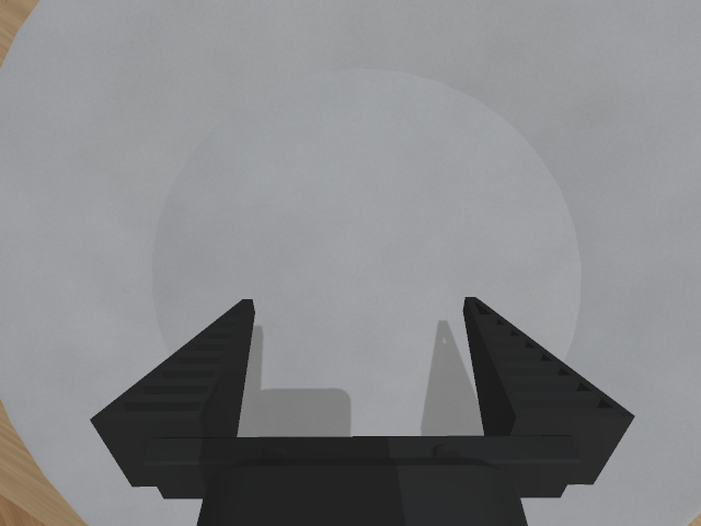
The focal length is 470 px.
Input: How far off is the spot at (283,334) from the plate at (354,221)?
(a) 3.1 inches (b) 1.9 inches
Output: (b) 1.9 inches
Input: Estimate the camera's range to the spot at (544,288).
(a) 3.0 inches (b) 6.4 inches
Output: (b) 6.4 inches
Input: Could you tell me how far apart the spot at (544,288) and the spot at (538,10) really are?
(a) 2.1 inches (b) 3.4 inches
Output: (b) 3.4 inches
